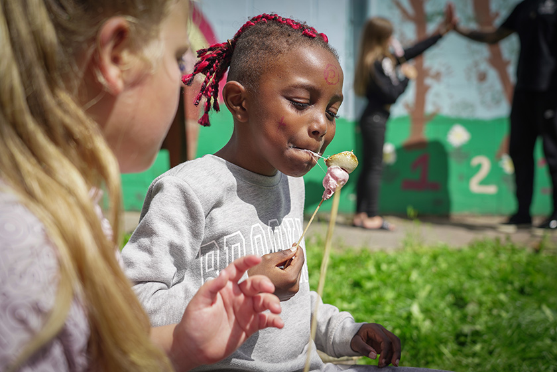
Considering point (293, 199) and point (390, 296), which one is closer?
point (293, 199)

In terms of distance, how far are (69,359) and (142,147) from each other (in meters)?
0.45

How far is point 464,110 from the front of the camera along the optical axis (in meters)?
5.55

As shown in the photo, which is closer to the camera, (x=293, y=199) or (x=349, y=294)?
(x=293, y=199)

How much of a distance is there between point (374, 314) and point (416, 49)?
3.15 metres

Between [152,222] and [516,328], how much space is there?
84.3 inches

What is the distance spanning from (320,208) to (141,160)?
4162mm

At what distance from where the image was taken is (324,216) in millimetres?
5051

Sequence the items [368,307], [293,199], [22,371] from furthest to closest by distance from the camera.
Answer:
[368,307], [293,199], [22,371]

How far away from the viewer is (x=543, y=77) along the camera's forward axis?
4.36m

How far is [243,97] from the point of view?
1.38 m

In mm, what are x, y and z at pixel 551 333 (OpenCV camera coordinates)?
(1414, 761, 2365)

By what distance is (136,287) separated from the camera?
3.65 feet

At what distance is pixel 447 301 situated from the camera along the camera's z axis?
283 centimetres

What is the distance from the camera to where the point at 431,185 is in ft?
18.4

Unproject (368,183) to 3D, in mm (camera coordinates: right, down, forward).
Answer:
(930, -24, 4727)

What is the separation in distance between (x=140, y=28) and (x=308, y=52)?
21.0 inches

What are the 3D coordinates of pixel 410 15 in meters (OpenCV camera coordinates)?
(1.56, -2.01, 5.39)

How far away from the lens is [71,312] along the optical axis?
2.47 ft

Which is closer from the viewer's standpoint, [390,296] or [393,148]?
[390,296]

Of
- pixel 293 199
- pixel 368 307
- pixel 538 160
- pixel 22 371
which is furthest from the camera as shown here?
pixel 538 160

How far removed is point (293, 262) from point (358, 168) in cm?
441

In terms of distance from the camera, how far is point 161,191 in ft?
3.92
